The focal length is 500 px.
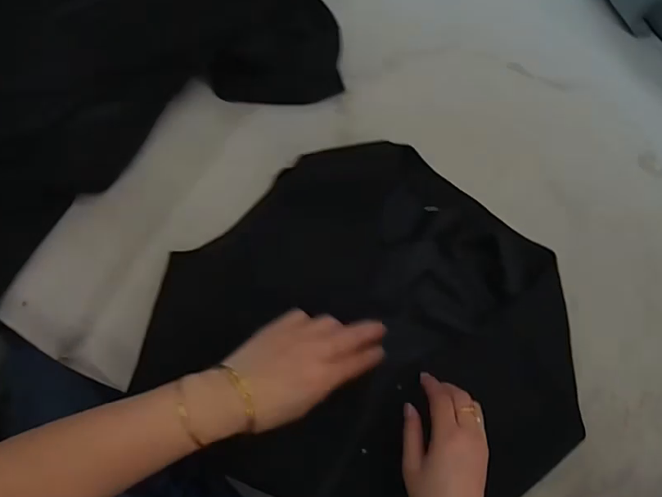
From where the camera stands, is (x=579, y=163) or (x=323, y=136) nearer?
(x=323, y=136)

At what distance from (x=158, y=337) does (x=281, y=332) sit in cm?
11.9

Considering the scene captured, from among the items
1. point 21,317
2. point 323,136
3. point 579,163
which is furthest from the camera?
point 579,163

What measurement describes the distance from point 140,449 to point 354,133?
38.7cm

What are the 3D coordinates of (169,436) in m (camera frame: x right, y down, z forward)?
(-0.114, 0.130, 0.323)

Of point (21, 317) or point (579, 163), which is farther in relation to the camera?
point (579, 163)

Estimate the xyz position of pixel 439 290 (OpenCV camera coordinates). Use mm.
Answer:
(107, 39, 489)

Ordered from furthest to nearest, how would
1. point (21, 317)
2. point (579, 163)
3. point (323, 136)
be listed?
point (579, 163)
point (323, 136)
point (21, 317)

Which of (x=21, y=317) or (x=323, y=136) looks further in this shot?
(x=323, y=136)

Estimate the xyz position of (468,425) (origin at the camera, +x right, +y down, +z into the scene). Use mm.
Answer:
(115, 141, 385)

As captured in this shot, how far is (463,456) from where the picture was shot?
1.189 ft

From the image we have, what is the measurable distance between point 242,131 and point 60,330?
0.273m

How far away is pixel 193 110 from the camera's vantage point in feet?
1.694

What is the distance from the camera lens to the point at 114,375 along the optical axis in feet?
1.371

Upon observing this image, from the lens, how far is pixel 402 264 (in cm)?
49.4

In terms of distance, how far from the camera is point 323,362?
1.247 feet

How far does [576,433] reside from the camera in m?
0.450

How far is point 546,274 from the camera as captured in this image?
51.0 centimetres

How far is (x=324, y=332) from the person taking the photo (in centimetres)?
40.0

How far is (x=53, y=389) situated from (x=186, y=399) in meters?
0.259

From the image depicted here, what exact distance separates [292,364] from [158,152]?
0.877 feet

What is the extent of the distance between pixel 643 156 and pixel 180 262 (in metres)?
0.677

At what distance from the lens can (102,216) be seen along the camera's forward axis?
46.4 cm
